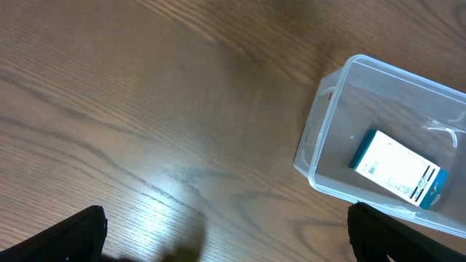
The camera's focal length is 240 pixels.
To grasp the container located at [373, 97], the jaws have to slide right.
The range from the camera to the container located at [373, 97] is 406 millimetres.
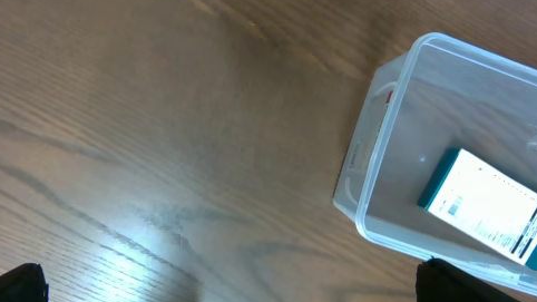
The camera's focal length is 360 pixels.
To grasp the container located at [455, 98], the jaws have to slide right.
The range from the camera to the container located at [455, 98] is 407 millimetres.
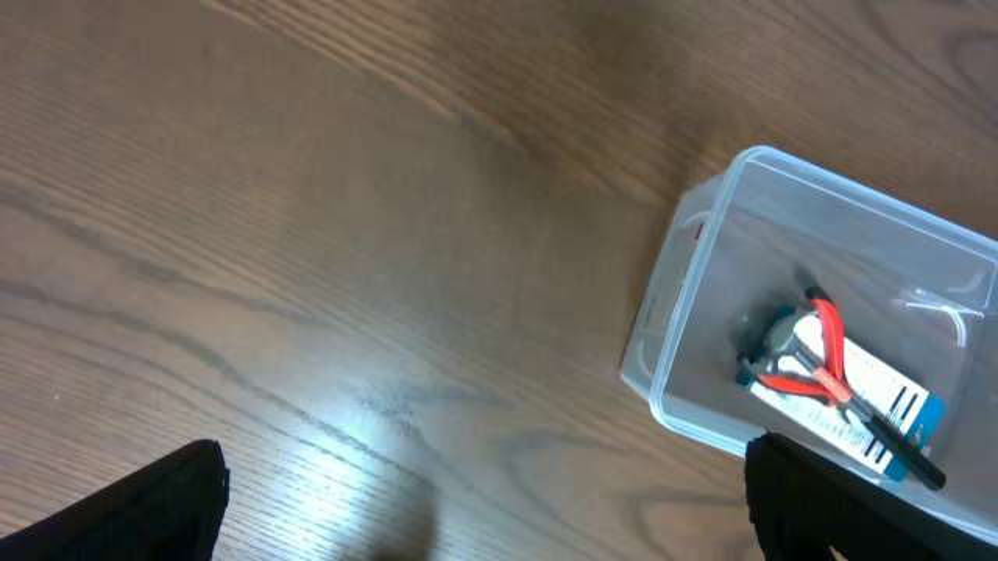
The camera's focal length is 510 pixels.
To grasp the container located at [782, 228], the jaws have to slide right.
The range from the camera to the container located at [782, 228] is 414 millimetres.
